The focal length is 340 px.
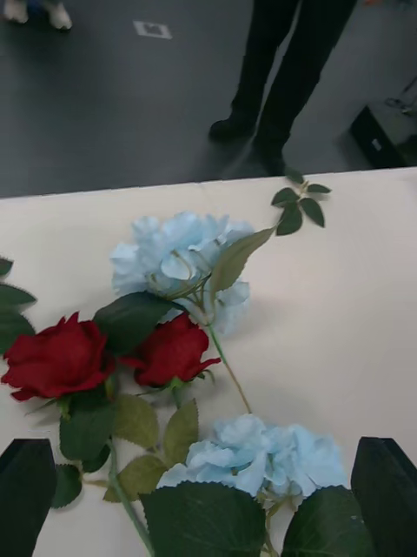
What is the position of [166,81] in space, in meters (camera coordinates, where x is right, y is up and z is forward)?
(-0.213, 1.047, 1.794)

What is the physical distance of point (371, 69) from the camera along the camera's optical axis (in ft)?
9.25

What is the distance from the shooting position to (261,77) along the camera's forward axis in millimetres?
1492

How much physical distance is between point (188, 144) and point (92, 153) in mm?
453

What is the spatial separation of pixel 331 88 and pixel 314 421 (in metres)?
2.67

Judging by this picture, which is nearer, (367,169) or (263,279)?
(263,279)

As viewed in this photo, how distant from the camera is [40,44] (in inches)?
64.21

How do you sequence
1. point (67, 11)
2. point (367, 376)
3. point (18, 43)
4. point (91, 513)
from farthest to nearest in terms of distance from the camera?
point (67, 11) > point (18, 43) > point (367, 376) > point (91, 513)

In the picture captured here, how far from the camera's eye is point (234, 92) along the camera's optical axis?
194.0 centimetres

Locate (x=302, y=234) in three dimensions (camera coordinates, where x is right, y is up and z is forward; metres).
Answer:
(0.148, 0.068, 0.524)

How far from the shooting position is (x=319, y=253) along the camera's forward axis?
0.52 m

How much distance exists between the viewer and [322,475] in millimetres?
274

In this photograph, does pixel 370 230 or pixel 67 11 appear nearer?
pixel 370 230

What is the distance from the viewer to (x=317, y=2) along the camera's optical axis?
3.666ft

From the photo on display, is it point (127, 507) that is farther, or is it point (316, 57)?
point (316, 57)

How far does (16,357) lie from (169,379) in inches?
4.99

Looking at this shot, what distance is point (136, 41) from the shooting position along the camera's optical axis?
6.204ft

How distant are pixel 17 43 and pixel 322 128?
1.71 m

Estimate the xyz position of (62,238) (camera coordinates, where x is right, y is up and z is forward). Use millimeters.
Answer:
(-167, 46, 395)

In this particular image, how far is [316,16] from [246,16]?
1.67 metres

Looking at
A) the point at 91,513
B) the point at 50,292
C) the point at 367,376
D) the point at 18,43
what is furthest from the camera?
the point at 18,43

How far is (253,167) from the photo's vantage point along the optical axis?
169.2 centimetres

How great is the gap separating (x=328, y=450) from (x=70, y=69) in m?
1.91
